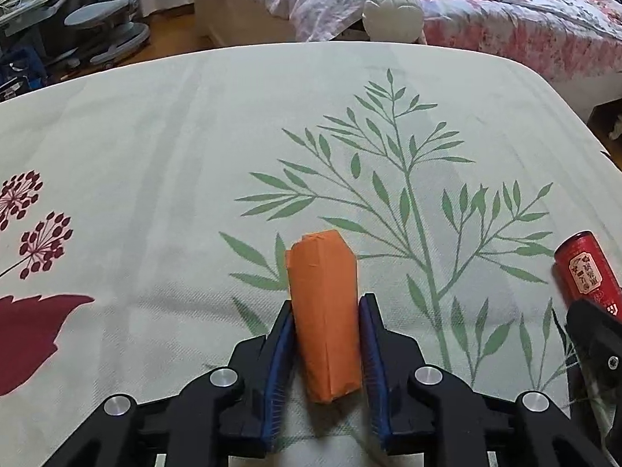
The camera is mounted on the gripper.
Input: To retreat from the cloth seen at 99,268, should a gripper at the image's centre head right or left in the picture?
Output: Right
Input: Suppose the red can seen at 588,276 stays put and the orange wrapper seen at 321,263 gets nudged toward it. Seen from the camera, does the orange wrapper seen at 321,263 slide left or right?
Output: Right
Input: Which way, left or right, should you tell someone standing behind the camera and facing the same way to turn so the red can seen at 588,276 is straight ahead?
Output: Right
Input: In a right-to-left scan of the image, is the cloth seen at 99,268 met after or before the midpoint?
Output: After
